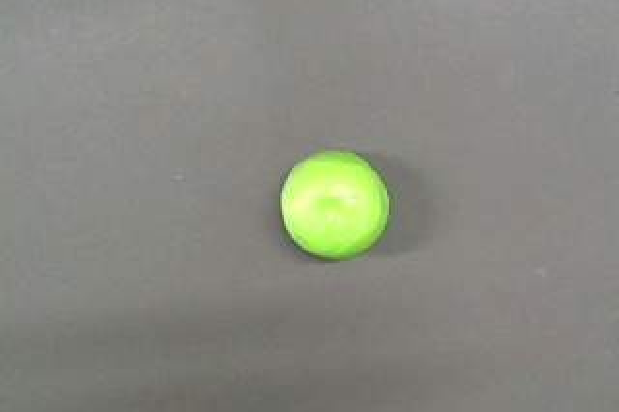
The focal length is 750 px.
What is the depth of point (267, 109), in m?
0.57
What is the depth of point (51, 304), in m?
0.60
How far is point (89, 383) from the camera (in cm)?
61.7
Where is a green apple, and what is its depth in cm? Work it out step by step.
Pixel: (333, 206)
Opposite edges: (334, 151), (334, 260)
Size in pixels = 260 - 151 = 109 px
Real size ~ 7.7 cm
Distance from the camera = focal length * real size / size in pixels = 750 * 7.7 / 109 = 53.0 cm
